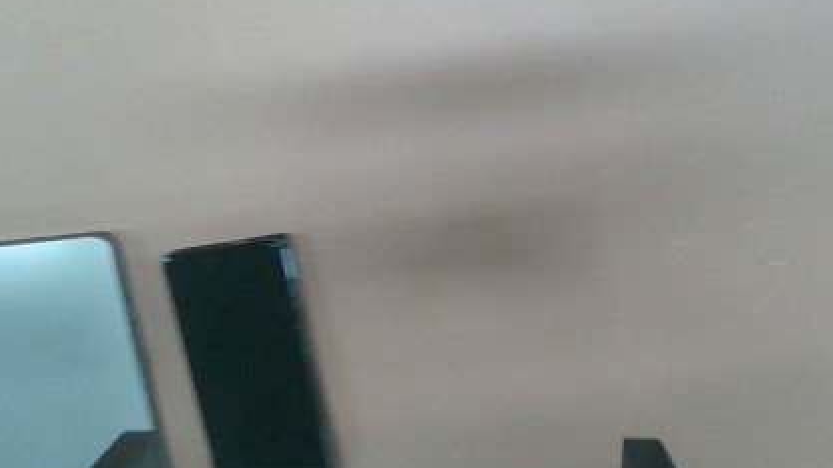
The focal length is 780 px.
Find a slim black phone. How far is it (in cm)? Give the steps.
Location: (235, 290)
Edges: (196, 385), (314, 361)
Size in the image = sqrt((314 - 196)^2 + (385 - 361)^2) = 120 px
Physical size: about 7.1 cm
Distance from the camera = focal length * physical size / size in the image = 780 * 7.1 / 120 = 46.1 cm
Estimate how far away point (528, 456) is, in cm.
44.9
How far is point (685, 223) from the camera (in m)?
0.416
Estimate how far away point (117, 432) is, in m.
0.447
